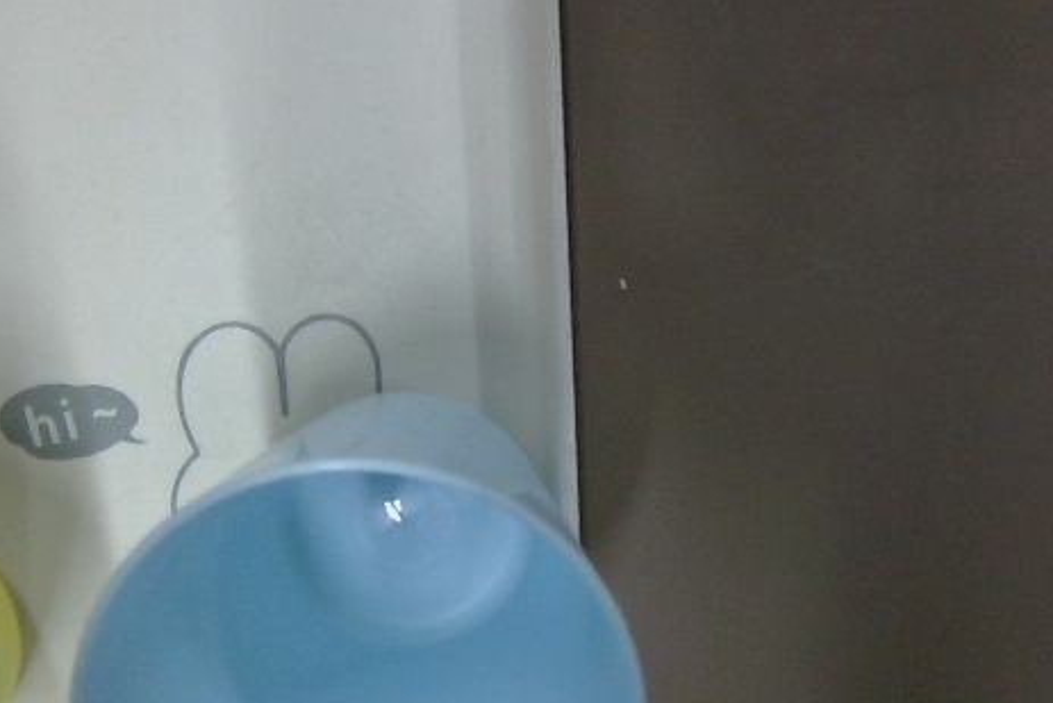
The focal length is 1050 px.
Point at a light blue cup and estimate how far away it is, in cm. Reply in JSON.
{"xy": [385, 594], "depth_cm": 21.5}
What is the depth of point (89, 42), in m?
0.195
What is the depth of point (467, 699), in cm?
19.5
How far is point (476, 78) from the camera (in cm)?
19.7
